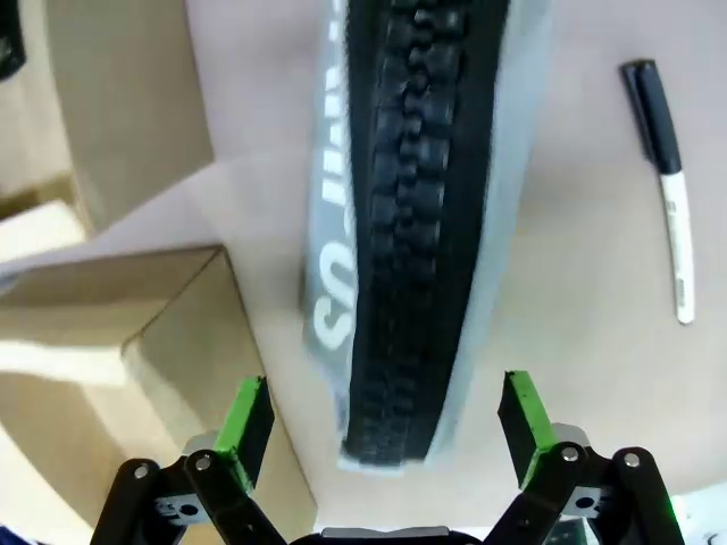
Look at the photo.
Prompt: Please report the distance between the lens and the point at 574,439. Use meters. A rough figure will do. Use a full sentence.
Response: The range from the camera to the point at 574,439 is 0.10 meters.

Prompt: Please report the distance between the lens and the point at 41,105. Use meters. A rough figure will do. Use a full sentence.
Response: The range from the camera to the point at 41,105 is 0.17 meters.

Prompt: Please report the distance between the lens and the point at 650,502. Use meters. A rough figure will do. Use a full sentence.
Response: The range from the camera to the point at 650,502 is 0.07 meters.

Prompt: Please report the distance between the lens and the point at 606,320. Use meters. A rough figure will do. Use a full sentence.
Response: The range from the camera to the point at 606,320 is 0.19 meters.

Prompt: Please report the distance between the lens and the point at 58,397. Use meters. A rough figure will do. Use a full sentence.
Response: The range from the camera to the point at 58,397 is 0.26 meters.

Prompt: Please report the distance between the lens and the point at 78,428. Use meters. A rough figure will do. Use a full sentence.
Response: The range from the camera to the point at 78,428 is 0.27 meters.

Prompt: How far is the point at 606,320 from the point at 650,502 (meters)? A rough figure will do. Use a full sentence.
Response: The distance from the point at 606,320 to the point at 650,502 is 0.14 meters.

